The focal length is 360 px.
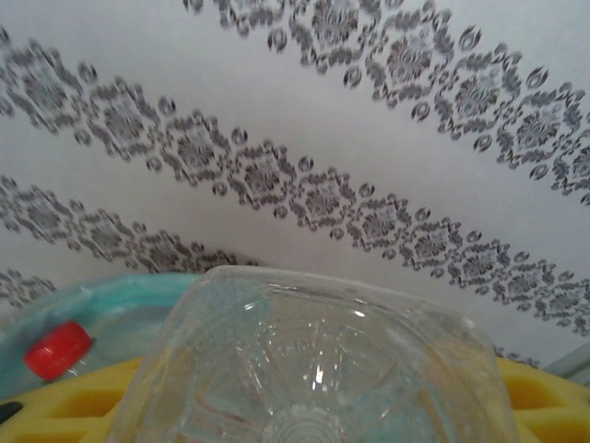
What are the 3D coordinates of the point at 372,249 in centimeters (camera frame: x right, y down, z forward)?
(7.8, 2.4, 36.3)

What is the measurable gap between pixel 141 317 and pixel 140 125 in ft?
0.495

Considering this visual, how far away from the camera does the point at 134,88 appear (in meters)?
0.273

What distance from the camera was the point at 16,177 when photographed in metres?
0.326

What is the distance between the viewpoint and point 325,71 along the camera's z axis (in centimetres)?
26.0

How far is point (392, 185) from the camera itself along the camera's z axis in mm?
317

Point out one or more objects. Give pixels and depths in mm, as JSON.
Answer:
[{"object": "patterned wall", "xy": [369, 138], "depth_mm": 291}]

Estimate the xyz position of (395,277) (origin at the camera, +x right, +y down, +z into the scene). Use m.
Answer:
(0.107, 0.055, 0.386)

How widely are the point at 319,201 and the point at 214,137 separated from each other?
0.107 m

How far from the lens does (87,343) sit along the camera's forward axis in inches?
8.09

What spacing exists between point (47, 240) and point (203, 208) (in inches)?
6.97

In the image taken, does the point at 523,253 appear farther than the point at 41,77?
Yes

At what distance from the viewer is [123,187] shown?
12.94 inches

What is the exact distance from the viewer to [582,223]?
332mm

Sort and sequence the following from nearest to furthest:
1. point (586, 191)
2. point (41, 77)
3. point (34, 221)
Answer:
point (41, 77) → point (586, 191) → point (34, 221)

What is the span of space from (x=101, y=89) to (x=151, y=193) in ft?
0.311

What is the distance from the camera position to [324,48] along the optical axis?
251 millimetres

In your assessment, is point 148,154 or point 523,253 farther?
point 523,253
